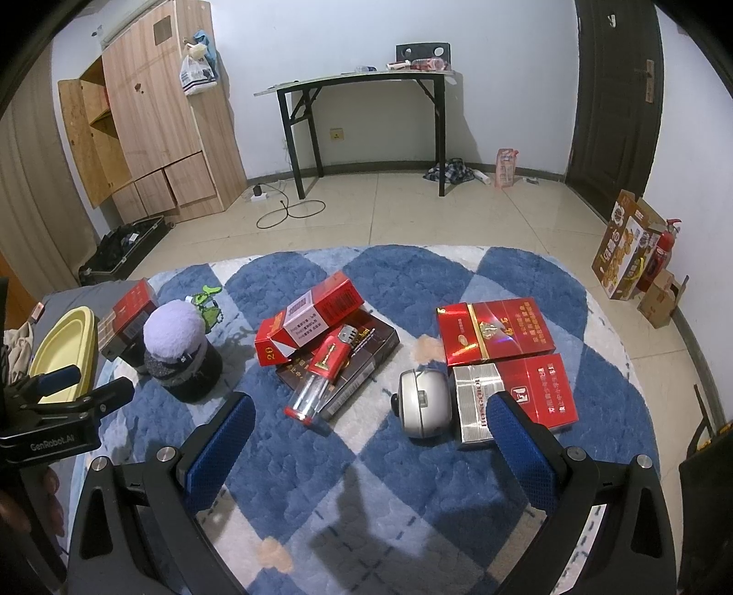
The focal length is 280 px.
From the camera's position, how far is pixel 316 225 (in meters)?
1.351

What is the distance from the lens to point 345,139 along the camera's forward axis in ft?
5.477

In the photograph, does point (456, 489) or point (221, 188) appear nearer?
point (456, 489)

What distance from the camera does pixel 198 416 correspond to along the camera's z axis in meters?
0.248

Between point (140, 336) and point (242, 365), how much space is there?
0.121 metres

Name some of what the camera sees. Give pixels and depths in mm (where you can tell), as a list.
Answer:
- red pack (306, 317): 249 mm
- red lighter (321, 372): 235 mm
- dark brown box (352, 367): 246 mm
- silver round tin (424, 403)

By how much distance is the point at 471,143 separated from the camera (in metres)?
1.620

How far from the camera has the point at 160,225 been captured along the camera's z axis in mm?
1494

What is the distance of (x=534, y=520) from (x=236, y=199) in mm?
2136

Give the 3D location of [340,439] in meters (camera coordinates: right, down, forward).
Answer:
(-0.026, 0.108, 0.227)

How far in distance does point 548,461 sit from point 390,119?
195.8 cm

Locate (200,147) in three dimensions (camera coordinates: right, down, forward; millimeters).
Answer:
(-1002, -973, 1280)

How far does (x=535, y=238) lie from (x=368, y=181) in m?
1.043

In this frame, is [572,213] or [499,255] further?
[572,213]

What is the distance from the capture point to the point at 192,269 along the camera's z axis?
411mm

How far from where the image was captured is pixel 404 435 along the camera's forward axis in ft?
0.726

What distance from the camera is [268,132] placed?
5.285 ft

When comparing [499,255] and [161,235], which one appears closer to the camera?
[499,255]
